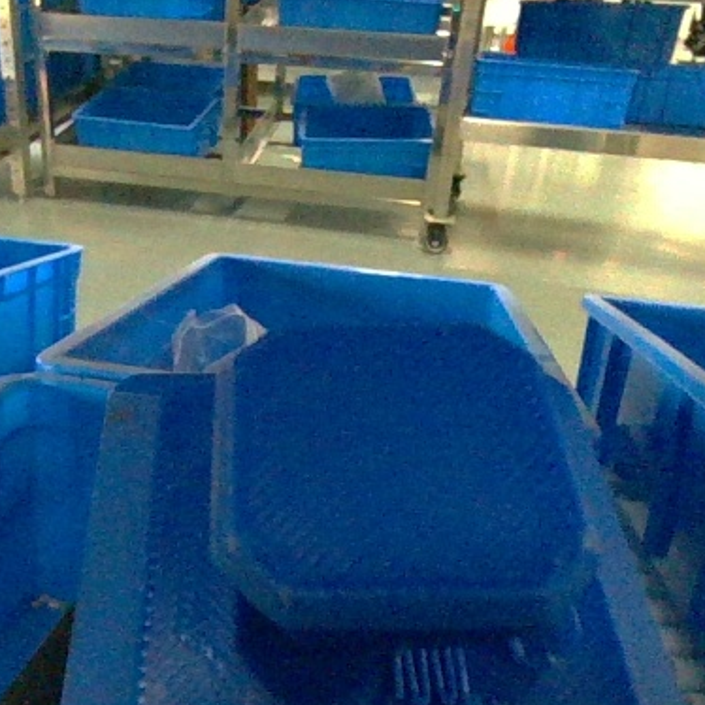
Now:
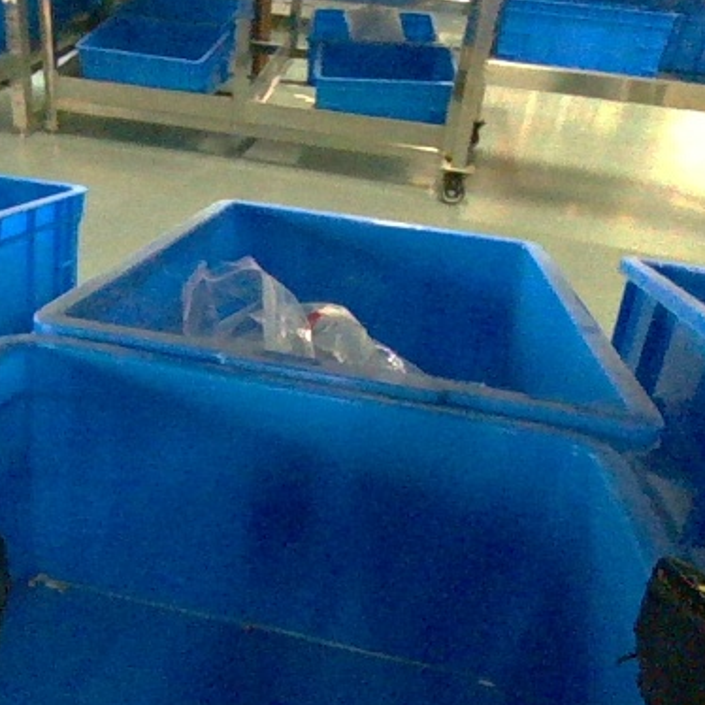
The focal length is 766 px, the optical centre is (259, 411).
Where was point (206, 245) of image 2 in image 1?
[194, 295]
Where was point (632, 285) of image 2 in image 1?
[593, 320]
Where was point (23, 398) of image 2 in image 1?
[27, 430]
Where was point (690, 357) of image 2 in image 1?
[645, 383]
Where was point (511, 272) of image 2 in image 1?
[478, 311]
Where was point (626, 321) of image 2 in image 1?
[591, 353]
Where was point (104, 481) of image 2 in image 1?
[101, 504]
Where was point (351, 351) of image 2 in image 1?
hidden
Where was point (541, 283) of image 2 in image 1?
[505, 320]
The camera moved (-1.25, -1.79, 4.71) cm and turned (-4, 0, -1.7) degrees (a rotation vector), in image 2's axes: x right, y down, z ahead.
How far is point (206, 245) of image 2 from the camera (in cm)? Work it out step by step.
In image 1: (194, 295)
Lens distortion: small
Corrected for the turn = (194, 295) rotated by (4, 0, 1.7) degrees = (197, 238)
Disparity in x = 197 - 206 = -9 px, too small to triangulate
Depth: about 75.0 cm
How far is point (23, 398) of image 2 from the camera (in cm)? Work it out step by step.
In image 1: (27, 430)
Lens distortion: small
Corrected for the turn = (27, 430) rotated by (4, 0, 1.7) degrees = (27, 370)
Disparity in y = 370 - 398 = -28 px
Pixels from centre = 370 - 411 = -41 px
Depth = (focal length * move down - pixels from centre * move ahead) / disparity = (766 * (-1.79) - (-41) * 4.71) / (-28) = (-1371.14 - (-193.11)) / (-28) = -1178.03 / (-28) = 42.1 cm
